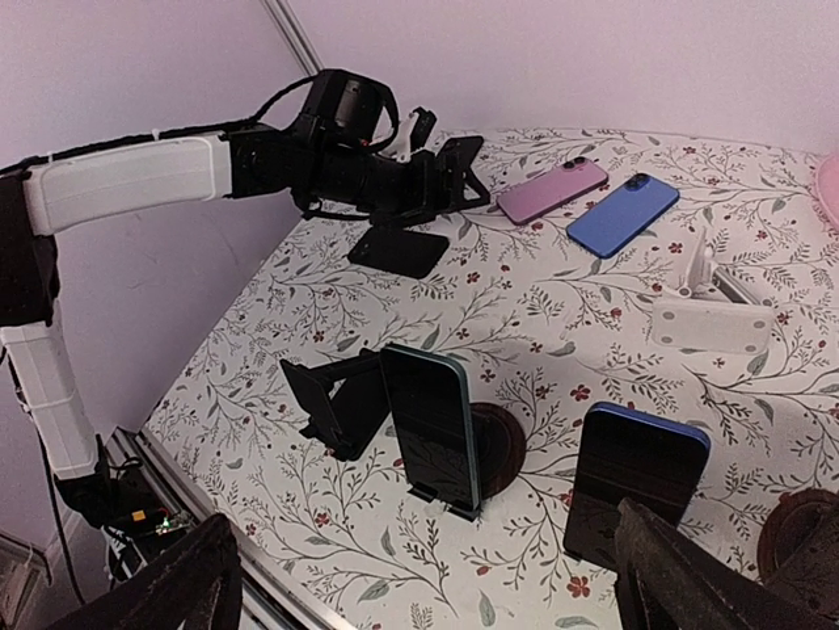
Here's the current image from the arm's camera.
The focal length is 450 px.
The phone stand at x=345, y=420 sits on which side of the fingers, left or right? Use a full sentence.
With the gripper as reference, the phone stand at x=345, y=420 sits to the left.
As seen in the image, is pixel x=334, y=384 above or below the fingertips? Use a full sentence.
Pixel x=334, y=384 appears above the fingertips in the image.
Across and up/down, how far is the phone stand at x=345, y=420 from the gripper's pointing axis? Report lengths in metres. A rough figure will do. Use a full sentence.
The sideways and vertical offset from the gripper's axis to the phone stand at x=345, y=420 is 0.07 m left and 0.18 m down.
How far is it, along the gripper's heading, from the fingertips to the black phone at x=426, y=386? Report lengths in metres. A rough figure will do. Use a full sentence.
The remaining forward travel before the fingers are even with the black phone at x=426, y=386 is 0.19 m.
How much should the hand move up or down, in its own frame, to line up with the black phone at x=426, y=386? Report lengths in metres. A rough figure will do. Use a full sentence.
The up/down offset of the black phone at x=426, y=386 from the tool axis, in gripper coordinates, is 0.09 m down.
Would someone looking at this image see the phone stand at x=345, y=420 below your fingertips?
No.
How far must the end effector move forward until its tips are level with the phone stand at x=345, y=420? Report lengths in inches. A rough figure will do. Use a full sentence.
The along-axis distance from the fingertips to the phone stand at x=345, y=420 works out to 10 in.
